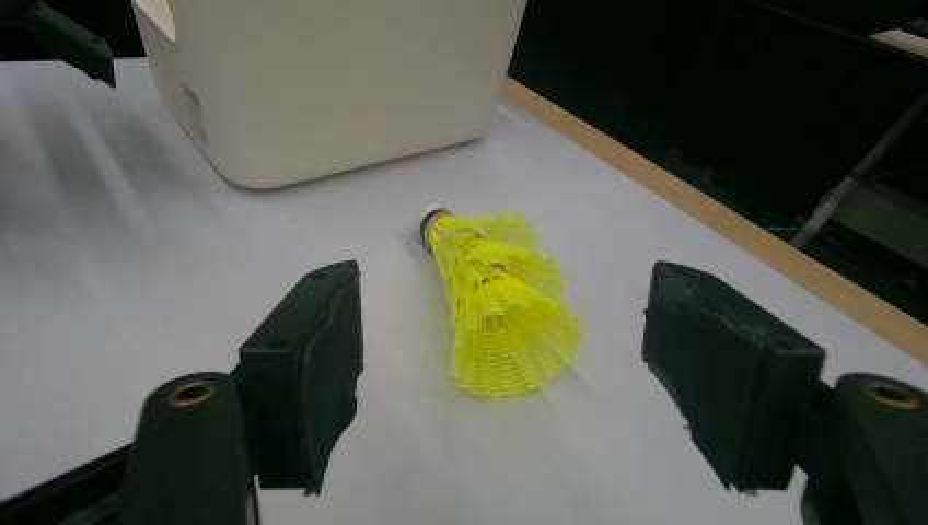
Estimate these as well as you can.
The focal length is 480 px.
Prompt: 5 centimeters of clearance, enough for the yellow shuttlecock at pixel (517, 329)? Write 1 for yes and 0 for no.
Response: 0

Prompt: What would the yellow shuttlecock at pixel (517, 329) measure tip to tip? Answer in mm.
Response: 97 millimeters

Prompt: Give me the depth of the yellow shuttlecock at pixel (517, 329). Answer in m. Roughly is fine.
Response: 0.25 meters

